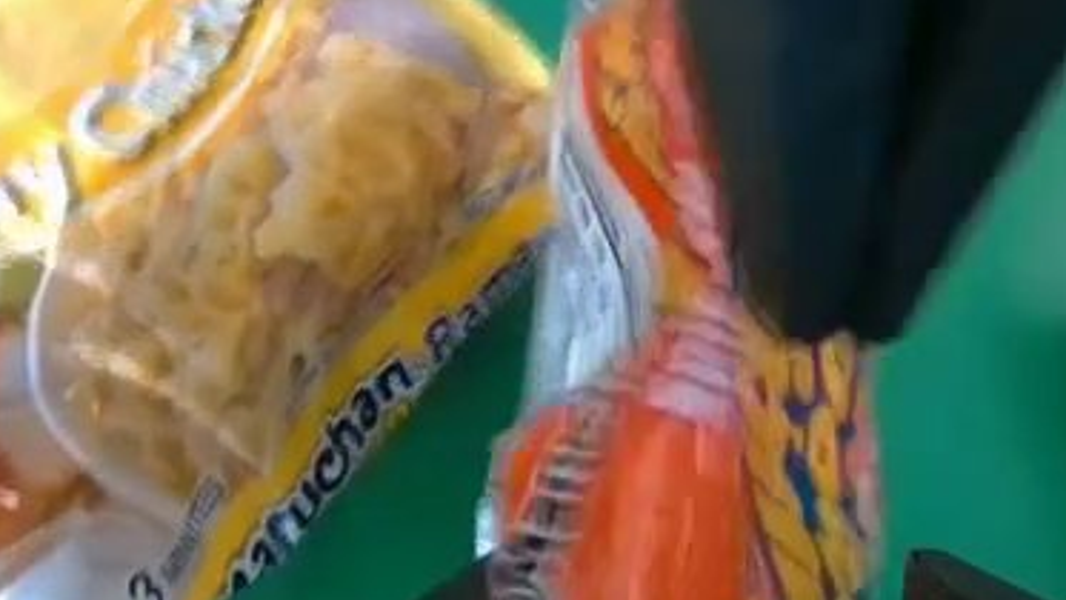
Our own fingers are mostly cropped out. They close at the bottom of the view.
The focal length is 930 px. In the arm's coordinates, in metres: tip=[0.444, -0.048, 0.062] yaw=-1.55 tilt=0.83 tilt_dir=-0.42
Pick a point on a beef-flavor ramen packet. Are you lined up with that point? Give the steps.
Beef-flavor ramen packet: at (681, 490)
Going straight down, the gripper lands at: (722, 587)
Error right in the picture ≈ -0.018 m
Error up in the picture ≈ 0.002 m
Picture right, in the arm's axes = (cos(yaw), sin(yaw)) = (cos(-1.55), sin(-1.55)) = (0.021, -1.000)
Picture up, in the arm's axes = (-sin(yaw), cos(yaw)) = (1.000, 0.021)
Move = error right * picture right + error up * picture up = -0.018 * (0.021, -1.000) + 0.002 * (1.000, 0.021) = (0.002, 0.018) m
New position = tip + move = (0.444, -0.048) + (0.002, 0.018) = (0.446, -0.030) m
Distance to move = sqrt(0.002^2 + 0.018^2) = 0.018 m
Lined up (within 0.02 m)? 0.018 < 0.02, so yes
